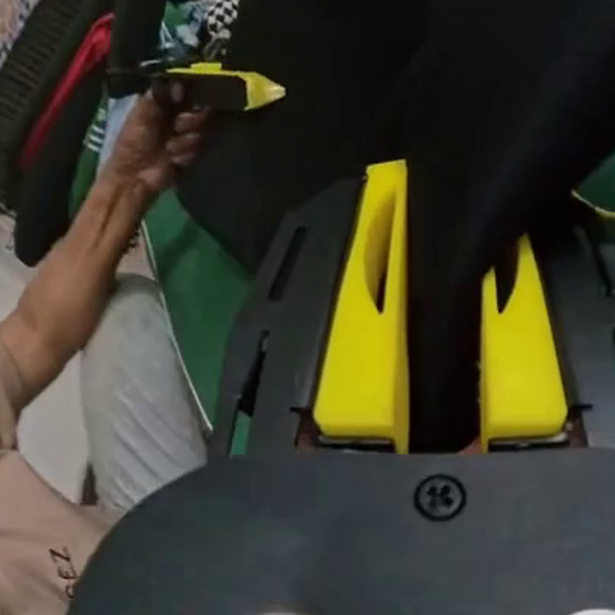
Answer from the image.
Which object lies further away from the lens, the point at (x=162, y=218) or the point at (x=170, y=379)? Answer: The point at (x=162, y=218) is the farther one.
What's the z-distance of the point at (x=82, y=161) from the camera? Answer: The camera is 78.5 centimetres from the point at (x=82, y=161).
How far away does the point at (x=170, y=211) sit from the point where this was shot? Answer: The camera is 75.6 centimetres from the point at (x=170, y=211).
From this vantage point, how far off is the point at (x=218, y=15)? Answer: About 68.6 centimetres from the camera.
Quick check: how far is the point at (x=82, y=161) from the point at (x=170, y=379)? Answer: Just about 49.6 centimetres.
